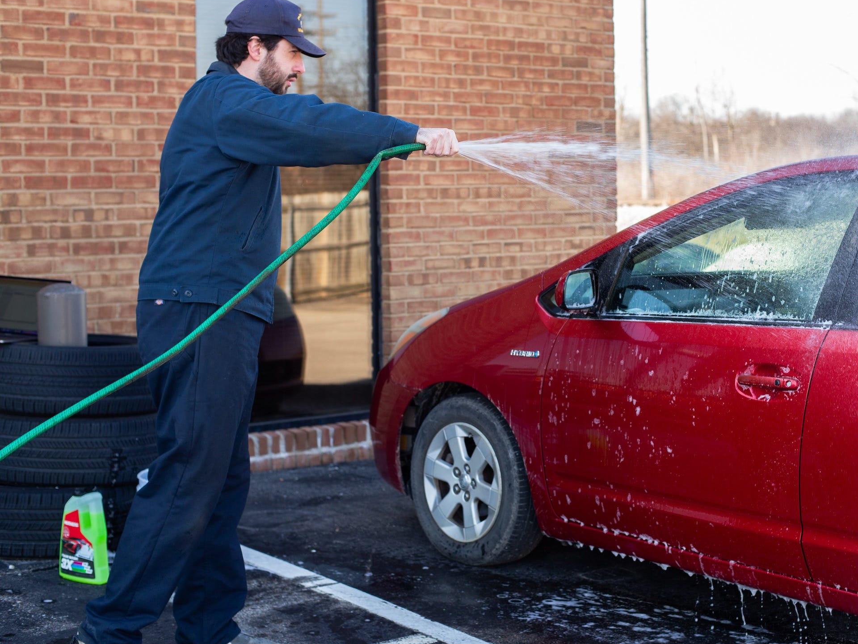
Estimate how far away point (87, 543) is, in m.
4.586
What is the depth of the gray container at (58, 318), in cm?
500.8
